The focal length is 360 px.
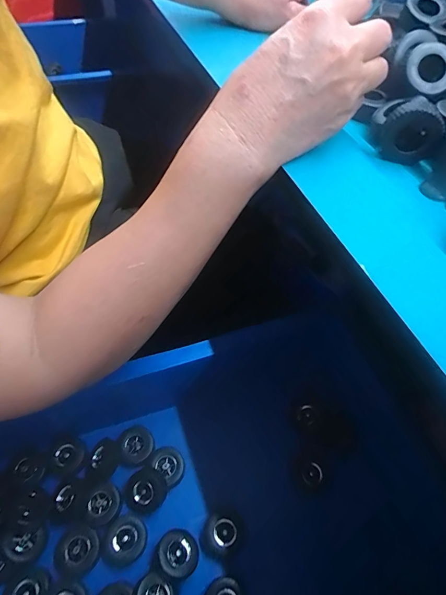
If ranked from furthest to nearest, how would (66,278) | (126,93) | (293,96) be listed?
(126,93)
(66,278)
(293,96)

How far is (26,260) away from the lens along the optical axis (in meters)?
0.338

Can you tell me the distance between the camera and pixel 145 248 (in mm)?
231

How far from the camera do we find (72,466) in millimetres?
376

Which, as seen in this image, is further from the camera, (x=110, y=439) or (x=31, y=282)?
(x=110, y=439)

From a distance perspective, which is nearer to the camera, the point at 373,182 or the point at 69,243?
the point at 373,182

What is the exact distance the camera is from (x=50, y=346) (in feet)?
0.758

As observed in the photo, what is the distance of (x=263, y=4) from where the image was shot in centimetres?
37.7

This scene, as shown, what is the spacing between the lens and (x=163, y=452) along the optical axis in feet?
1.261

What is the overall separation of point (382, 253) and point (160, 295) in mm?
140

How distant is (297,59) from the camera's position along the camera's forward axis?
209mm

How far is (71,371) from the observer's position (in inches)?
9.47

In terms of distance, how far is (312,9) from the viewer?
0.686ft

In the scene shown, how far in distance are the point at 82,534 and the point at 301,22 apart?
455 mm

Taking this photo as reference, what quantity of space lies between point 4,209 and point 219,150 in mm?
157

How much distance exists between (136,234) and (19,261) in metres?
0.167

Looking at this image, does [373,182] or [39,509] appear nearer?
[373,182]

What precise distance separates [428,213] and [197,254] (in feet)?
0.493

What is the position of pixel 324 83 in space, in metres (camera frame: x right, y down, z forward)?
(0.061, -0.128, 0.215)

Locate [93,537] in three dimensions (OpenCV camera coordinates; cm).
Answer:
(-12.7, 23.6, 35.3)

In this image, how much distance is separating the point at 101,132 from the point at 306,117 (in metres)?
0.451

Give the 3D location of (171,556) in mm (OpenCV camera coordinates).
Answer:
(-48, 239, 331)

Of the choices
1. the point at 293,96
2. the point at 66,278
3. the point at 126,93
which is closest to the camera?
the point at 293,96
